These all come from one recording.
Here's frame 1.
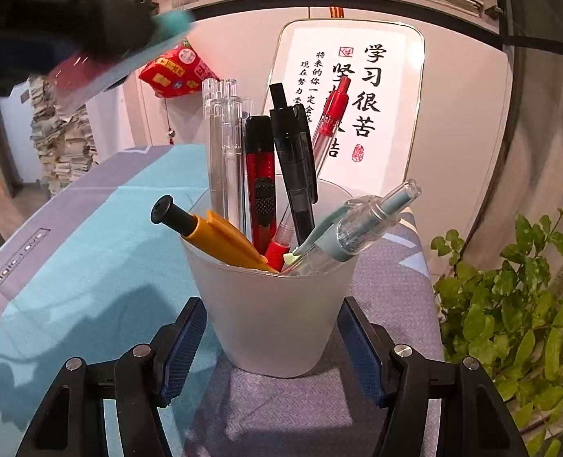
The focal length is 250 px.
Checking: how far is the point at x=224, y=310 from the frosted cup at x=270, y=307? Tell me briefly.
2.1 cm or so.
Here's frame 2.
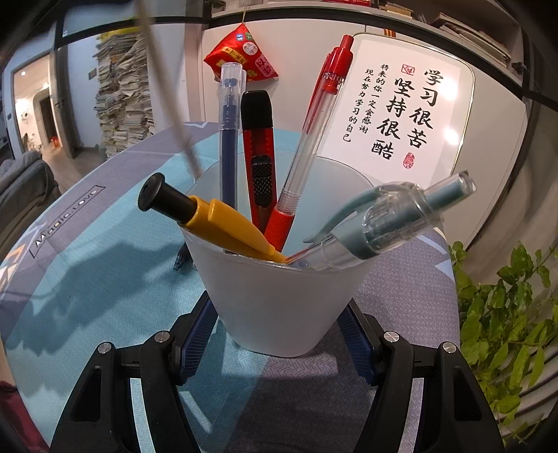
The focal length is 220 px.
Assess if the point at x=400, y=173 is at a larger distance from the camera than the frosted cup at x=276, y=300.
Yes.
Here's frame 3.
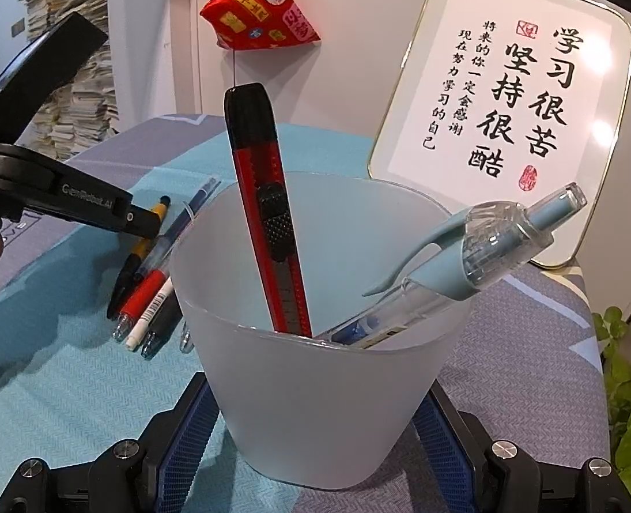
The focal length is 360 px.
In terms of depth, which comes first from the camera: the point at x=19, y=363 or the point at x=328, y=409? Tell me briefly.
The point at x=328, y=409 sits closer.
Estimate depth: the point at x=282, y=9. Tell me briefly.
It's roughly 48.5 cm from the lens.
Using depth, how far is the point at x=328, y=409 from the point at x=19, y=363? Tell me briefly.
Around 19.0 cm.
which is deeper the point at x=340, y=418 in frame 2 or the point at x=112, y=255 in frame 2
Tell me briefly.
The more distant is the point at x=112, y=255 in frame 2.
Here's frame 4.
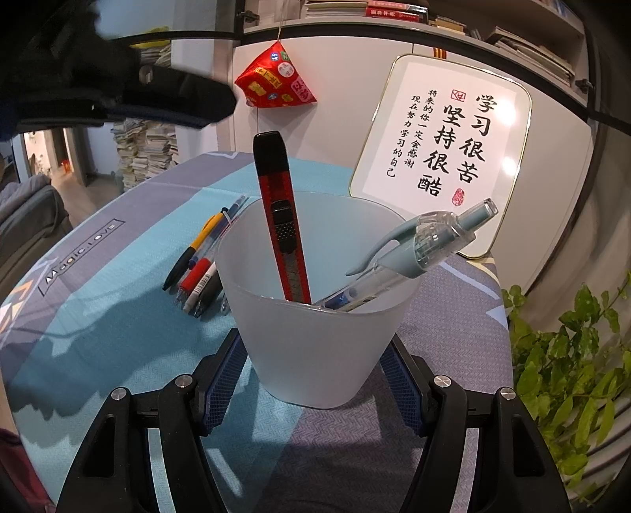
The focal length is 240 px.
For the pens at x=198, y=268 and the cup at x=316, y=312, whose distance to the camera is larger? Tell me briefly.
That would be the pens.
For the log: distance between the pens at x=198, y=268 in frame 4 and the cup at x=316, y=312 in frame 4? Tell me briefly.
Close to 16.2 cm.
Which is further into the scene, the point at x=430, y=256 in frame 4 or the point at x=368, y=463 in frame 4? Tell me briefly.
That would be the point at x=368, y=463 in frame 4.
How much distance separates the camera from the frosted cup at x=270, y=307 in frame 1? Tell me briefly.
8.8 cm or so.
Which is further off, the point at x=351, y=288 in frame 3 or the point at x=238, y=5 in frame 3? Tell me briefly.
The point at x=238, y=5 in frame 3 is the farther one.
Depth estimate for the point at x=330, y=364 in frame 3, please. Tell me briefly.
Its depth is about 6.6 cm.
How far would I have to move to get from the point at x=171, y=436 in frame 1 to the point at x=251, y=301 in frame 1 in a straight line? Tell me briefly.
approx 10.2 cm
